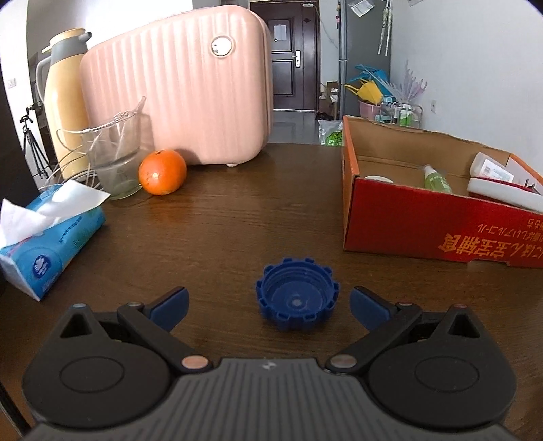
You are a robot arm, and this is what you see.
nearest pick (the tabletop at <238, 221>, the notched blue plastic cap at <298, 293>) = notched blue plastic cap
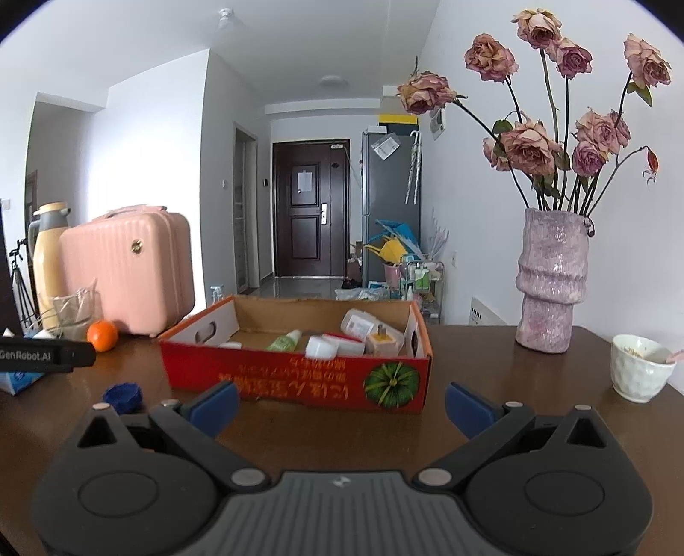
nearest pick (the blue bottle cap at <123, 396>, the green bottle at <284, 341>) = blue bottle cap
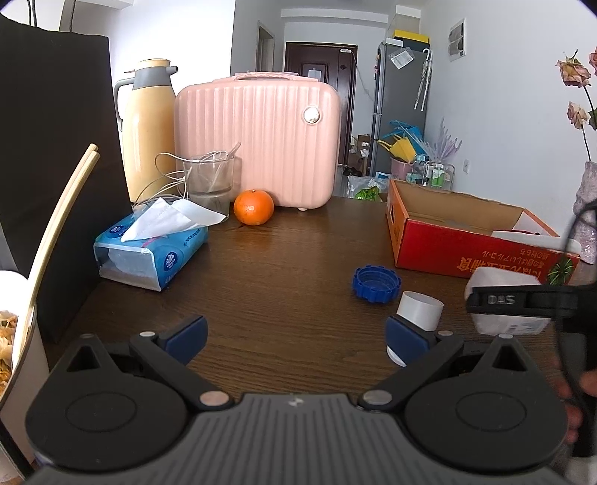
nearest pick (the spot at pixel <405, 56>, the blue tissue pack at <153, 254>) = blue tissue pack at <153, 254>
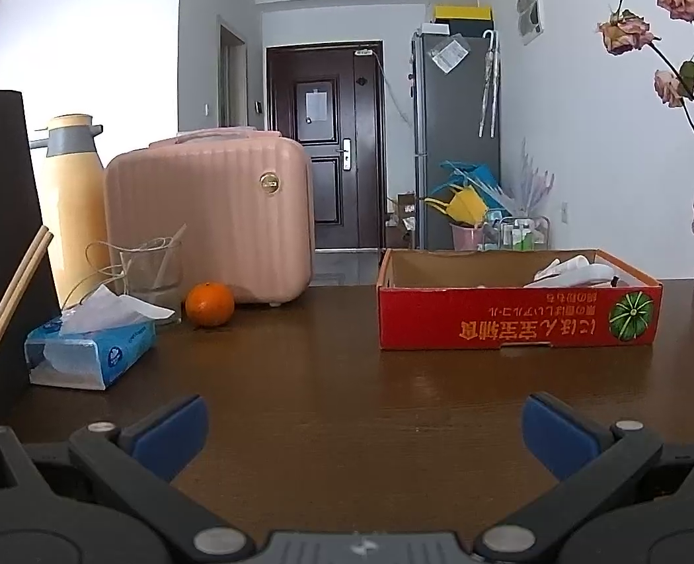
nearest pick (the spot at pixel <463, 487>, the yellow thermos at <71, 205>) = spot at pixel <463, 487>
